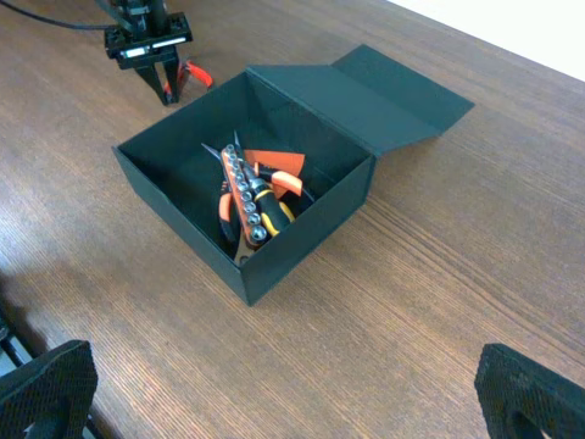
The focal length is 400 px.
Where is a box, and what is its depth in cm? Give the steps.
Pixel: (346, 110)
Edges: (239, 75), (358, 208)
Size in pixels = √((358 − 239)² + (208 − 75)²) = 178 px
Real size ≈ 21.1 cm
Depth = focal length × real size ÷ size in pixels = 400 × 21.1 ÷ 178 = 47.4 cm
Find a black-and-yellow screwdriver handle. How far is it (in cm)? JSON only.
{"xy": [277, 214], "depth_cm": 40.2}
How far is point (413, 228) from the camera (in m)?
0.442
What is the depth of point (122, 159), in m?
0.407
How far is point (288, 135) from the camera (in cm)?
48.7
